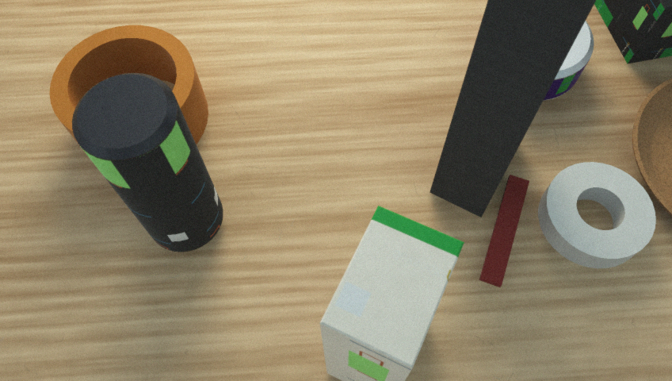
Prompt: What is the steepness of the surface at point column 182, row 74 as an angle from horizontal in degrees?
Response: 0

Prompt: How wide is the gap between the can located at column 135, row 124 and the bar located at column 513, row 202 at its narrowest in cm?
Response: 18.0

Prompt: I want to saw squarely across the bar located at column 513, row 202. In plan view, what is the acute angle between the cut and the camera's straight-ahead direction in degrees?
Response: 69

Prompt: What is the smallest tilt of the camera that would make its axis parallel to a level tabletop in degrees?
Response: 63

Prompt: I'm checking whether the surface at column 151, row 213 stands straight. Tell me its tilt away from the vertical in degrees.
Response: 0

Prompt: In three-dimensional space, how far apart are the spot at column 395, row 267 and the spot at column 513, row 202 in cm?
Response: 18.3

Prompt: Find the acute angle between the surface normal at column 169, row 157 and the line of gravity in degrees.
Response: 90

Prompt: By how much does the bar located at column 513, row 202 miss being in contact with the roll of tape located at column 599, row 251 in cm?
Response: 1.1

